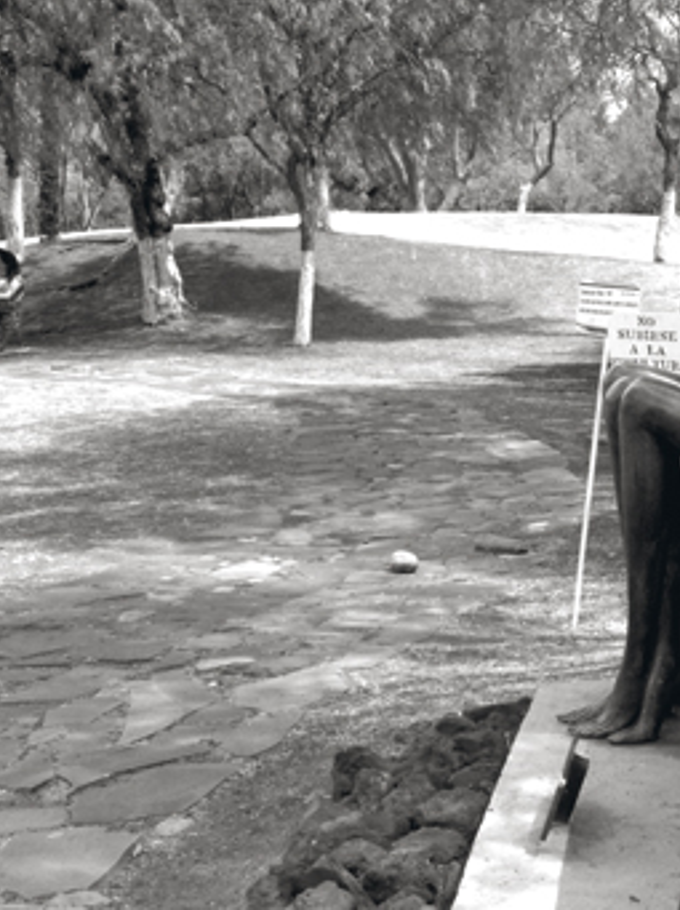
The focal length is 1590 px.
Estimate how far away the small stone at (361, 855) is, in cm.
389.6
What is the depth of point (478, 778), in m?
4.512
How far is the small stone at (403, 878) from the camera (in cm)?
378.9
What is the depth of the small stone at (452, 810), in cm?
424.0
